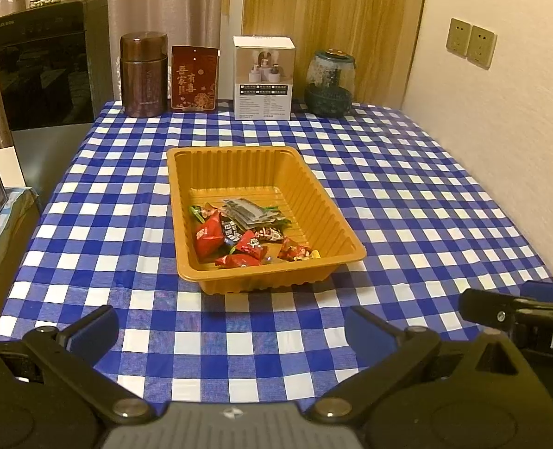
Question: Of the counter at x=426, y=172 and the orange plastic tray at x=338, y=227, is the latter farther from the camera?
Answer: No

Question: the point at x=111, y=2 vs the wrapped snacks at x=241, y=232, which is further away
Answer: The point at x=111, y=2 is more distant.

Question: Camera-to-point at x=493, y=59 range (m)?
Answer: Estimated at 0.594m.

Question: Is it the point at x=149, y=305 or the point at x=87, y=48 that's closer to the camera?
Answer: I'd say the point at x=149, y=305.

Question: Work out how far the point at x=108, y=234 is from the camera's viewpoint. Answer in m.
Answer: I'd estimate 0.437m.

Question: The point at x=281, y=215 is less than 1m from camera, true?
Answer: Yes

Question: How far away does the point at x=125, y=79 sit from the point where this was shot (m)?
Answer: I'd say 0.682m.

